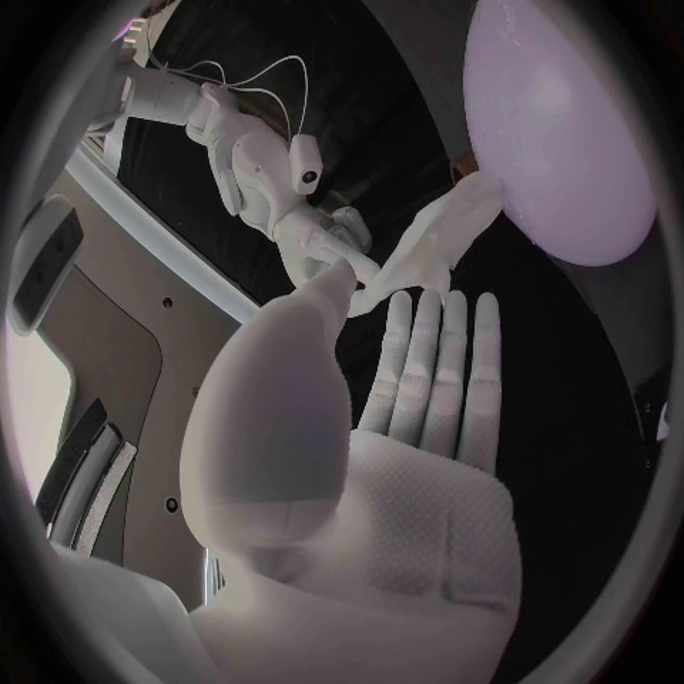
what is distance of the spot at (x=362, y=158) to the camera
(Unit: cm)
That's 82.5 centimeters.
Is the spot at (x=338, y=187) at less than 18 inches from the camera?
no
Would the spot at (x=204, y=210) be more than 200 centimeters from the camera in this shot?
no
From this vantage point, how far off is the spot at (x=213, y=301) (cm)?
About 126.4 centimeters from the camera.
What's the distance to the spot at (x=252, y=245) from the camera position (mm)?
Close to 1199 millimeters.
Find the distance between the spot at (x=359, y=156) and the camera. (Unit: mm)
It's 818 millimeters away.
